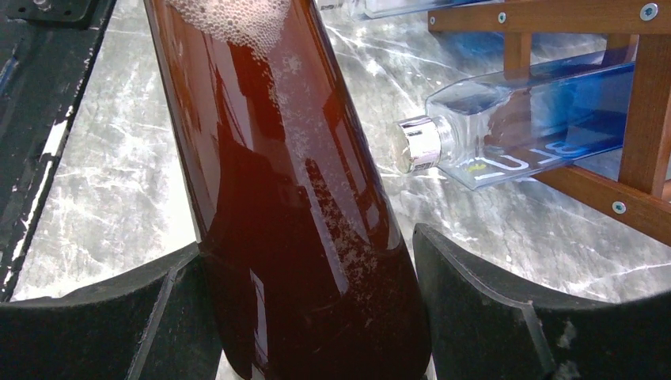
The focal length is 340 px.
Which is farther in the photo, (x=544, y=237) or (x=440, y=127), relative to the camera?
(x=544, y=237)

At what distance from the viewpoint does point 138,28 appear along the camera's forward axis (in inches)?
13.03

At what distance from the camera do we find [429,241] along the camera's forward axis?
120 millimetres

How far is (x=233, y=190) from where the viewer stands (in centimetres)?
7.6

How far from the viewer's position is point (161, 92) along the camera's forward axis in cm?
30.5

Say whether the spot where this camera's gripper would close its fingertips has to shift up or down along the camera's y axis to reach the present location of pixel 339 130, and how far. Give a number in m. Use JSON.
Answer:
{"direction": "up", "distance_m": 0.032}

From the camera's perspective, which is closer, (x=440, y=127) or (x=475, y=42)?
(x=440, y=127)

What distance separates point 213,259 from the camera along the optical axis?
0.09 meters

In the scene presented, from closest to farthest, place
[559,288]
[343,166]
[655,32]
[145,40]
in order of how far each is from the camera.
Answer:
[343,166] < [655,32] < [559,288] < [145,40]

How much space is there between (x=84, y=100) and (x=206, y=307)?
0.944 feet

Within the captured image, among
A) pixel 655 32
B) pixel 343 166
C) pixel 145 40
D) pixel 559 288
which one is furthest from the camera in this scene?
pixel 145 40

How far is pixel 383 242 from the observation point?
87 mm

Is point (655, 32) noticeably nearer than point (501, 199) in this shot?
Yes

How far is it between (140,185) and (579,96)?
318mm

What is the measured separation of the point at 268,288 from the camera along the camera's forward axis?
0.08m

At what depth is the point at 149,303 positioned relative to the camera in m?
0.08

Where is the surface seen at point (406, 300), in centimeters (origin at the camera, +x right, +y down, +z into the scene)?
(1.7, 3.0, 9.3)

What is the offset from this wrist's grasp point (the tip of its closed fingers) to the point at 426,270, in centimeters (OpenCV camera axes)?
(3.6, 1.0, -2.8)

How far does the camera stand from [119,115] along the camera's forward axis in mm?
293

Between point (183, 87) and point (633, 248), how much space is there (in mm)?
355

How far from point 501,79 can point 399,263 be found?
0.18m

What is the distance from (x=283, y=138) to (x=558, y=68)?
0.756 feet

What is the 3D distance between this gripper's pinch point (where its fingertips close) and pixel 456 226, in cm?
16.3

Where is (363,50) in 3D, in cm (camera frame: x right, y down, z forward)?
(2.2, -13.8, 34.1)

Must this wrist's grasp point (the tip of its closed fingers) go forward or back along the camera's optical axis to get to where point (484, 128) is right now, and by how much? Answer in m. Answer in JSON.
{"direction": "forward", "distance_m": 0.054}

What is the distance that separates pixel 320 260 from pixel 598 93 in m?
0.23

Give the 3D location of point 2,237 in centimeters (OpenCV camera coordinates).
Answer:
(-24.6, 3.6, 24.7)
